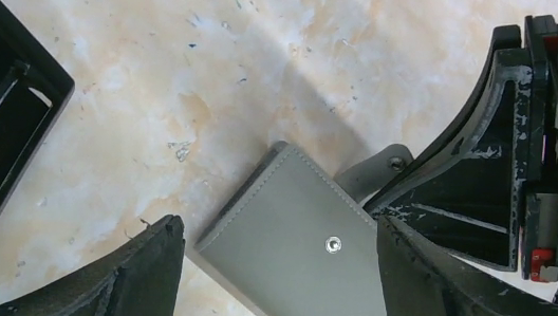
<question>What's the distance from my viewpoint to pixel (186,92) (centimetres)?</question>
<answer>25.0</answer>
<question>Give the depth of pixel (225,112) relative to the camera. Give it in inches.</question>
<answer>10.1</answer>
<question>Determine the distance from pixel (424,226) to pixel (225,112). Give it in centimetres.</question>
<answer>12.3</answer>
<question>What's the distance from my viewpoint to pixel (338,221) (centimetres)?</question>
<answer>24.2</answer>
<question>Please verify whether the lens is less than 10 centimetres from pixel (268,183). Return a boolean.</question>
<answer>False</answer>
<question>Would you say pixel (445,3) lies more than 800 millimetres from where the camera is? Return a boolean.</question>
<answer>False</answer>
